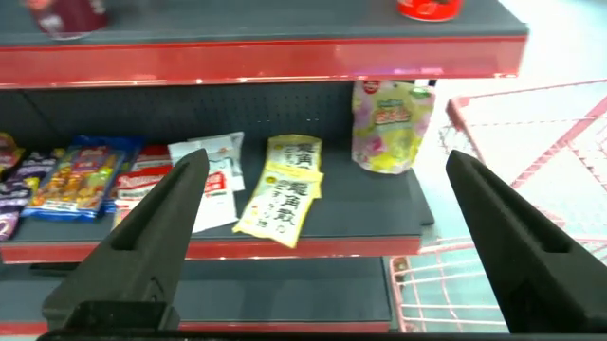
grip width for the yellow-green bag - 12.0 cm
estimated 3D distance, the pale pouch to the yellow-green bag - 27.1 cm
